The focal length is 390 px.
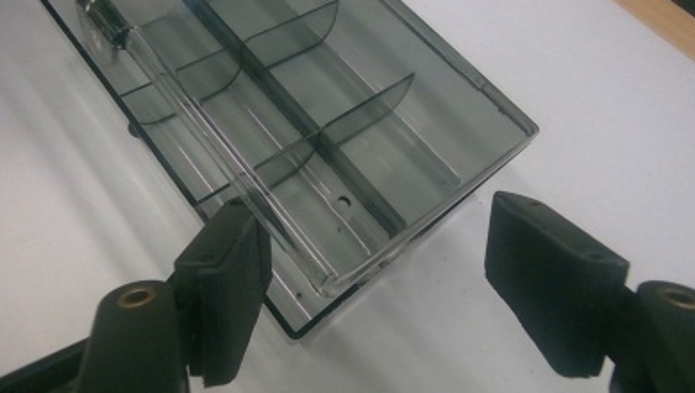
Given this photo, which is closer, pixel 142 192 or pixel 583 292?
pixel 583 292

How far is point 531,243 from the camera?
0.083 m

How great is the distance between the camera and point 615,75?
0.259 m

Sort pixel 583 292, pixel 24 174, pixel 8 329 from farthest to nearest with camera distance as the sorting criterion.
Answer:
pixel 24 174
pixel 8 329
pixel 583 292

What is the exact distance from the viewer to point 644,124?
244 millimetres

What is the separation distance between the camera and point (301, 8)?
227 millimetres

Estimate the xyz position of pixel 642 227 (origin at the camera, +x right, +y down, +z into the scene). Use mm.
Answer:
(156, 17, 209)

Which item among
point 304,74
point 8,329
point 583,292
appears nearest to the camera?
point 583,292

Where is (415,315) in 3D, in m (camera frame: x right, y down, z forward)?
(0.029, 0.050, 0.165)

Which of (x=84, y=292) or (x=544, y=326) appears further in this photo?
(x=84, y=292)

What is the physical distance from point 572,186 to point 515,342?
0.095 m

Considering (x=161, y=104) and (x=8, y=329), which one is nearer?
(x=8, y=329)

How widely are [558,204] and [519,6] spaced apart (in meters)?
0.154

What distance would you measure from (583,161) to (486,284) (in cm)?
10.2

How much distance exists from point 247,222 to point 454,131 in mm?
134

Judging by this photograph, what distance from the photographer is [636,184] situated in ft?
0.726

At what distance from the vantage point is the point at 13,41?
0.185 metres

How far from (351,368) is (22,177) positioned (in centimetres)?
15.7

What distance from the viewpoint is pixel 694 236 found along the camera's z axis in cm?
21.3

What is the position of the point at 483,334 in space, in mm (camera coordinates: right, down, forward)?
(58, 59, 167)

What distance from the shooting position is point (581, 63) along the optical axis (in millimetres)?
258

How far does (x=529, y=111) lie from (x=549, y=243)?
177 millimetres

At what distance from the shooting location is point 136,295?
0.064 m
